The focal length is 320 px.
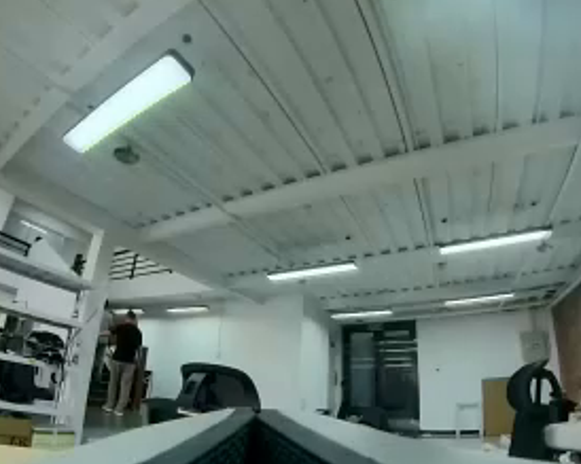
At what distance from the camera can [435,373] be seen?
17.443 ft

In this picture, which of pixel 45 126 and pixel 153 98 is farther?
pixel 45 126

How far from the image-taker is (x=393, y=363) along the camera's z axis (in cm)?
557.9

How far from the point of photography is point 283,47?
1.756m

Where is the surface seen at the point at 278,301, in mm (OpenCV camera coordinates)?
(-185, 1179, 5288)

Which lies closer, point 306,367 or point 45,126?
point 45,126

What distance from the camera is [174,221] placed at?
3.562 meters

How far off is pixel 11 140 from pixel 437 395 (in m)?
6.992

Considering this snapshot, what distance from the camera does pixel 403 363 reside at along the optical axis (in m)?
5.540

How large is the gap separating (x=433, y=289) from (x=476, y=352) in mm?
1451

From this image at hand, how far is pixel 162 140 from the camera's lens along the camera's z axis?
8.063ft

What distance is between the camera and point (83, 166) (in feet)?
8.846

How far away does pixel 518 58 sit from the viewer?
1686mm

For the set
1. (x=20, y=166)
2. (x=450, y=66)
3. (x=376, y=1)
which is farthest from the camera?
(x=20, y=166)

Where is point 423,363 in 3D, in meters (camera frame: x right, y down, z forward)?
(2.478, 2.378, 5.468)

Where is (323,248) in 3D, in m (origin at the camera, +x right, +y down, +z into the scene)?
(0.444, 0.225, 4.292)

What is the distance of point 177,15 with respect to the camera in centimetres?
152.1

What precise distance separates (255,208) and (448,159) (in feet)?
5.799

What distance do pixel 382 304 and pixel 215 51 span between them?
4.950 m

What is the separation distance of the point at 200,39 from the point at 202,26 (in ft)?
0.282

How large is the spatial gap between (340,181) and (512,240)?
1.940m

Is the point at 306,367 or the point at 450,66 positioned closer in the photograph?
the point at 450,66

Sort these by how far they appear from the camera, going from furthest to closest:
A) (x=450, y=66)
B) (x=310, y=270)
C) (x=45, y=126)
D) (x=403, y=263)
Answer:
(x=403, y=263) > (x=310, y=270) > (x=45, y=126) > (x=450, y=66)
